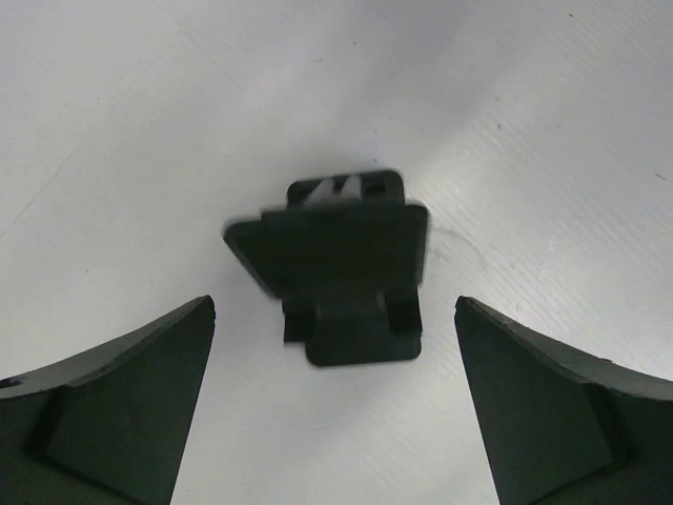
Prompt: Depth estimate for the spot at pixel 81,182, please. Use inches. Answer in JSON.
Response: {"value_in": 10.3}

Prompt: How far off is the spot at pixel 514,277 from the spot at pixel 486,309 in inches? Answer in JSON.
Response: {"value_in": 5.5}

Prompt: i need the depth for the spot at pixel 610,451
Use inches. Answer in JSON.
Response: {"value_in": 2.6}

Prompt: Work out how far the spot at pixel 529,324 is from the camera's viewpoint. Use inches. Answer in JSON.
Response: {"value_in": 9.9}

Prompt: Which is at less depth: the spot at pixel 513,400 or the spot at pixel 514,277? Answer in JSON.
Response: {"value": "spot at pixel 513,400"}

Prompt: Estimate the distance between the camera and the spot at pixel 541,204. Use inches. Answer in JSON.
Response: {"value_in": 9.8}

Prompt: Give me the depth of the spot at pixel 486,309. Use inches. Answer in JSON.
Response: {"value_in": 5.0}

